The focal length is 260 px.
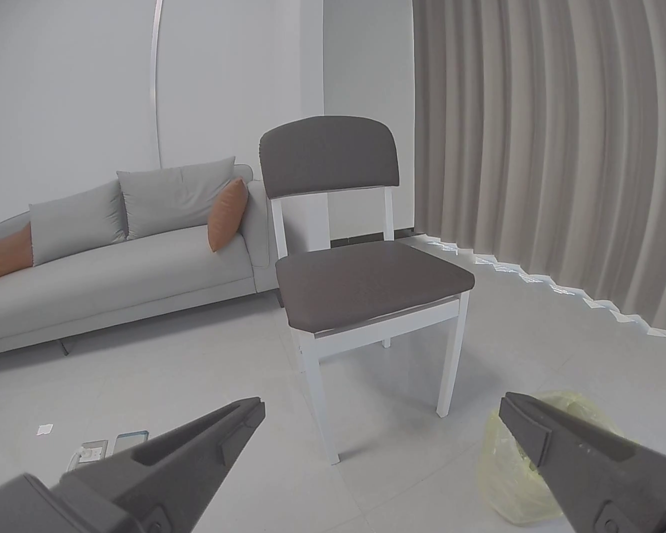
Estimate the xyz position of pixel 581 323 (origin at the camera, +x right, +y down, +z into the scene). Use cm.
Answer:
(114.7, 27.1, 85.3)

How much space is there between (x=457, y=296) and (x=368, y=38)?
2.31 meters

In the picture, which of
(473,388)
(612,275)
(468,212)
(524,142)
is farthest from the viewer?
(468,212)

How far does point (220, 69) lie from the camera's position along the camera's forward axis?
1.47 m

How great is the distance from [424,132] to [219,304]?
210.6cm

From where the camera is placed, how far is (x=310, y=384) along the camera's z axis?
0.46 metres

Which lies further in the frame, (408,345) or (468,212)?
(468,212)

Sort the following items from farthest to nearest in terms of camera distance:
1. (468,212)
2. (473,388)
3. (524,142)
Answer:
1. (468,212)
2. (524,142)
3. (473,388)

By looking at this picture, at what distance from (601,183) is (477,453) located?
1.42m

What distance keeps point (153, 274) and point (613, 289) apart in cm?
223.0

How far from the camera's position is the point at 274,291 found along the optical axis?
4.995ft

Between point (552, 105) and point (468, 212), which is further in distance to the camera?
point (468, 212)

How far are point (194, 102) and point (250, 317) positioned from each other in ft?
4.82

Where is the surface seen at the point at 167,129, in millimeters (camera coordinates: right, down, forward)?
(-1143, -908, 1504)

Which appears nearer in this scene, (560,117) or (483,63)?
(560,117)

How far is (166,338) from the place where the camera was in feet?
3.76

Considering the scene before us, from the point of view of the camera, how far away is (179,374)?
90.8 centimetres

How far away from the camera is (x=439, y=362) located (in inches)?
33.12

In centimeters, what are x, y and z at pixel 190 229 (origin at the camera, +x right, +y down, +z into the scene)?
(-80.4, -20.7, 137.8)

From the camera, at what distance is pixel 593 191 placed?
0.90 meters

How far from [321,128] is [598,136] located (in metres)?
1.40

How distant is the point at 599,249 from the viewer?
91.5 cm

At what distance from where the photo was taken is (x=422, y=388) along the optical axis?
0.75 meters
